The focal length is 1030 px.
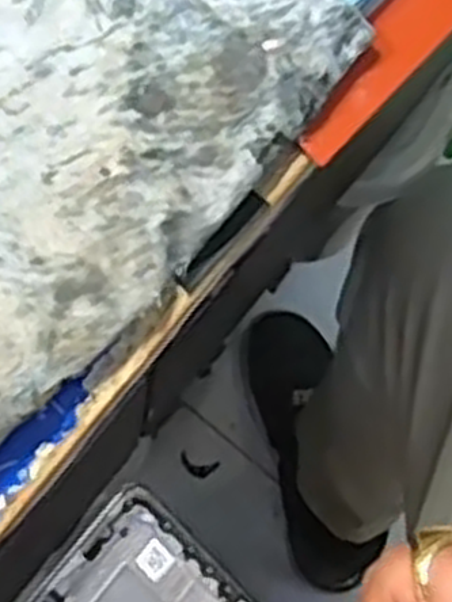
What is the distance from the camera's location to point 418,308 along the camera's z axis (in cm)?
61.4

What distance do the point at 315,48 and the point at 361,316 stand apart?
0.354 meters

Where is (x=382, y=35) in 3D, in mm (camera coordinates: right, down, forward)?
(53, -91, 352)

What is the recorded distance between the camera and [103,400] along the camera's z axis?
0.314m

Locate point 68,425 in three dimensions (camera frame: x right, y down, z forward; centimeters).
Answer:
(-4.8, 3.8, 31.1)

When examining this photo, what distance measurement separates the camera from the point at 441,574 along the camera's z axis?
0.280m

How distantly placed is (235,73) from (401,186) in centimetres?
33.2

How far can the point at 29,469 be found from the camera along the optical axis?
0.306 meters

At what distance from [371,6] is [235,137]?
0.219 ft

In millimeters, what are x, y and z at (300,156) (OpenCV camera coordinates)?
(24, -48, 340)

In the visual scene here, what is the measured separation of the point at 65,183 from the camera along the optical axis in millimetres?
318

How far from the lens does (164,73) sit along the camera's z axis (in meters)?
0.330

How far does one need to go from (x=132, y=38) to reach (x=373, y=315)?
1.179 feet

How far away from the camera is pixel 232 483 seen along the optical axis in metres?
1.110

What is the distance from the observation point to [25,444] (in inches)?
12.08

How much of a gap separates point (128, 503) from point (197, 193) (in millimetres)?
99

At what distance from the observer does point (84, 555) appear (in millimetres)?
273

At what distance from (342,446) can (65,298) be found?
1.813ft
